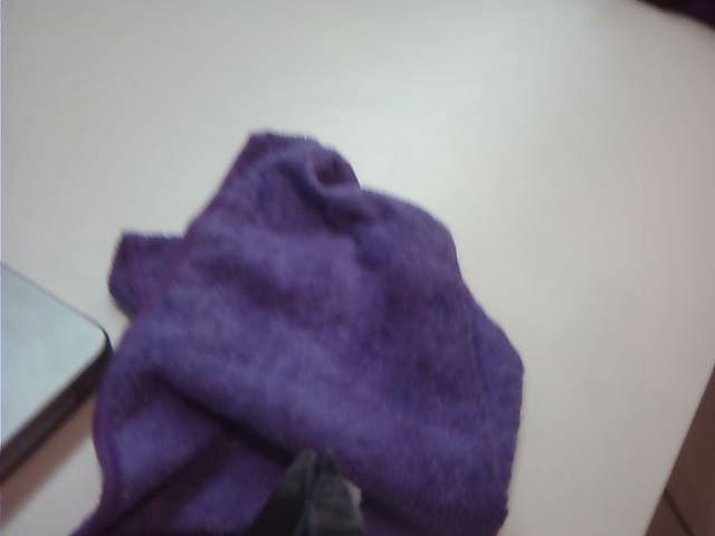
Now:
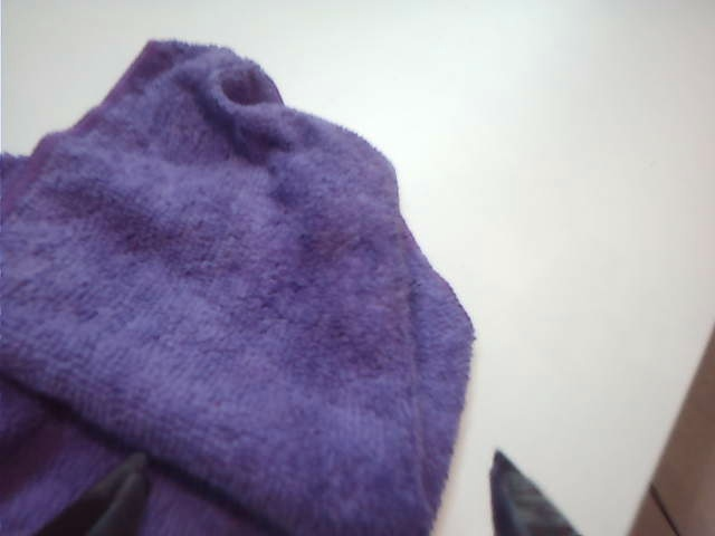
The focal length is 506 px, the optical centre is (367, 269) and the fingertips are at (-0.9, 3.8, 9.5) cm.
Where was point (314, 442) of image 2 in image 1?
[421, 450]
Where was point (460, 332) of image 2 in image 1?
[513, 367]
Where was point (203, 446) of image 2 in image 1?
[348, 453]
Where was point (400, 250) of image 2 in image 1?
[465, 304]
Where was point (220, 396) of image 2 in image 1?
[352, 418]
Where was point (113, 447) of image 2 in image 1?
[266, 454]
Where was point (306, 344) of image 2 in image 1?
[400, 378]
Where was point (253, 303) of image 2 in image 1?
[354, 346]
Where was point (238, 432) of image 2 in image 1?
[371, 444]
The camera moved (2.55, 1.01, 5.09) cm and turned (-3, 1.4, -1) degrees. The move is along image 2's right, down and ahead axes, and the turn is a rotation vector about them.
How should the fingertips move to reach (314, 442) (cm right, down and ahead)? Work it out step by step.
In image 1: (421, 450)
Lens distortion: small
Without the rotation = (421, 450) rotated by (3, -1.4, 1) degrees = (405, 421)
Parallax in x = 405 − 314 = 91 px
Pixels from centre = 405 − 367 = 38 px
Depth = (focal length × move right − pixels from centre × move ahead) ÷ parallax = (506 × 2.55 − 38 × 5.09) ÷ 91 = (1290.3 − 193.42) ÷ 91 = 1096.88 ÷ 91 = 12.1 cm
Right of the camera = (x − centre x) × depth ÷ focal length = (314 − 367) × 12.1 ÷ 506 = -1.3 cm
Down from the camera = (y − centre y) × depth ÷ focal length = (442 − 269) × 12.1 ÷ 506 = 4.1 cm
From the fingertips = (right, down, depth) − fingertips = (-1.3, 4.1, 12.1) − (-0.9, 3.8, 9.5) = (-0.4, 0.3, 2.6) cm
Would the fingertips close on that exact spot? no
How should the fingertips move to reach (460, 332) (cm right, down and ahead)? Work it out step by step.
In image 1: (513, 367)
Lens distortion: small
Without the rotation = (513, 367) rotated by (3, -1.4, 1) degrees = (497, 342)
Parallax in x = 497 − 460 = 37 px
Pixels from centre = 497 − 367 = 130 px
Depth = (focal length × move right − pixels from centre × move ahead) ÷ parallax = (506 × 2.55 − 130 × 5.09) ÷ 37 = (1290.3 − 661.7) ÷ 37 = 628.6 ÷ 37 = 17.0 cm
Right of the camera = (x − centre x) × depth ÷ focal length = (460 − 367) × 17.0 ÷ 506 = 3.1 cm
Down from the camera = (y − centre y) × depth ÷ focal length = (332 − 269) × 17.0 ÷ 506 = 2.1 cm
From the fingertips = (right, down, depth) − fingertips = (3.1, 2.1, 17.0) − (-0.9, 3.8, 9.5) = (4.0, -1.7, 7.5) cm
Would the fingertips close on that exact spot? no
